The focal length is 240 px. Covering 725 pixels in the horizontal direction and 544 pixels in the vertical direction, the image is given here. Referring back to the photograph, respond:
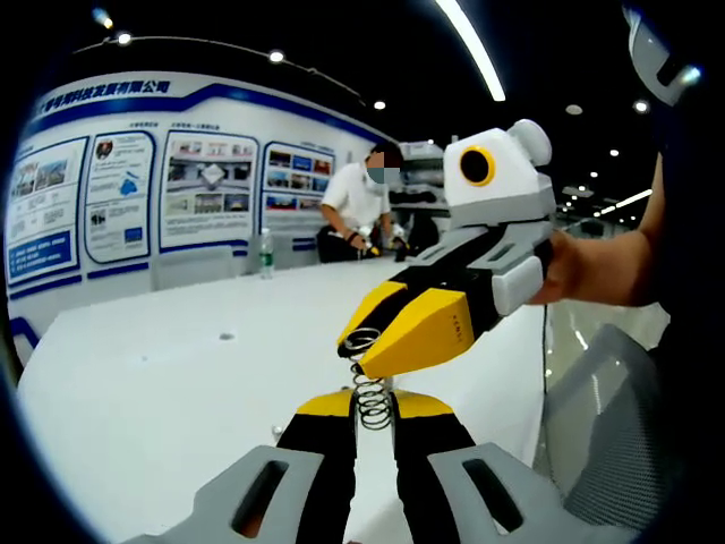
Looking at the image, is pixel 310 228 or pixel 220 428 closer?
pixel 220 428

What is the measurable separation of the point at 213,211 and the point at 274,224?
703 millimetres

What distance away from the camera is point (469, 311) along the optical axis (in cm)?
9.1

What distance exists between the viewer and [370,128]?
10.253 ft

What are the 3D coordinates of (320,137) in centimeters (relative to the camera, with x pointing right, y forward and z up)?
(-58.5, 251.6, 170.5)

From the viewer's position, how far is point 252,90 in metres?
1.689

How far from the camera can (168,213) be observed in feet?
4.781

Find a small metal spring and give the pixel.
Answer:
(370, 399)

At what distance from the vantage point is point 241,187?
1972 mm

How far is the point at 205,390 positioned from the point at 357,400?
339 millimetres

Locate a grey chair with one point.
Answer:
(612, 431)

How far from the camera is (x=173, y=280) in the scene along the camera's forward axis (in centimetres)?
80.7

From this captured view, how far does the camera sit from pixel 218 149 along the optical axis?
1.663 meters

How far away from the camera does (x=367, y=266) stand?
1.445 meters

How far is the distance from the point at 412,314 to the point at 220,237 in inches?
92.03

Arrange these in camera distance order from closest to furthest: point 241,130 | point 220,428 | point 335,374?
1. point 220,428
2. point 335,374
3. point 241,130

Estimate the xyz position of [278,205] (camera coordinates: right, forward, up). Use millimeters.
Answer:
(-958, 2348, 773)

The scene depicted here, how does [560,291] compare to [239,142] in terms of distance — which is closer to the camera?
[560,291]

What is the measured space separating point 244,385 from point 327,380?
0.140 meters
